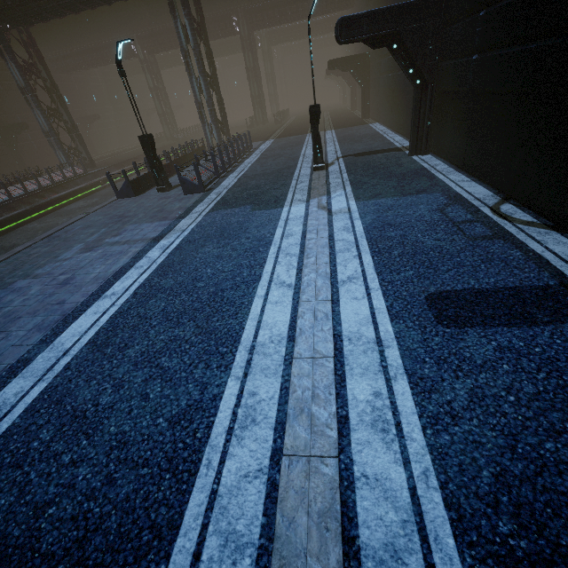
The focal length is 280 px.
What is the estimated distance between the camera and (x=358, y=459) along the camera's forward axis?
2752 millimetres

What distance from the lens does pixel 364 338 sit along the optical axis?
3.99 metres

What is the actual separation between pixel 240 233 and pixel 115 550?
21.7 ft

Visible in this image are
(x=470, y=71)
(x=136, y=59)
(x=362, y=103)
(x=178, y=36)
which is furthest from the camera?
(x=136, y=59)

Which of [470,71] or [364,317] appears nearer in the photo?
[364,317]

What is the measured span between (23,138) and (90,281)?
135 ft

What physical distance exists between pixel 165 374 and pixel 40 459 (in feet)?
4.99

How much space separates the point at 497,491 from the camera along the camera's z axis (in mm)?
2365

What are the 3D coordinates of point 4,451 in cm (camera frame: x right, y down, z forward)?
(-333, 199, 339)

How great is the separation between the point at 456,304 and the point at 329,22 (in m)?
56.2

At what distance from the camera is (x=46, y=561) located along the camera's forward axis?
2.44m

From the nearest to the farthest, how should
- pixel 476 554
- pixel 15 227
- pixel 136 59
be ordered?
pixel 476 554 < pixel 15 227 < pixel 136 59

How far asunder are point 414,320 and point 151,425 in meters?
3.74

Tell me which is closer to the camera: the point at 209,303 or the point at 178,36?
the point at 209,303

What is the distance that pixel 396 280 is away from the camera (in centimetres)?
500

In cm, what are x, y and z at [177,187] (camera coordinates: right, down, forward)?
(-531, -482, 1423)

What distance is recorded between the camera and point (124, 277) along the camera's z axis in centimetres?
677

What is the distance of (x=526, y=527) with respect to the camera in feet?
7.08

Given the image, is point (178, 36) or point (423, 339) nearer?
point (423, 339)

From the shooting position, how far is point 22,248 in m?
11.0

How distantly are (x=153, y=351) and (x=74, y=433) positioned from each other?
1347 mm

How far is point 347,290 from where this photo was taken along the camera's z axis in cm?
500

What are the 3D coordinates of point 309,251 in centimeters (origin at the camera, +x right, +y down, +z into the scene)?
(57, -73, 636)
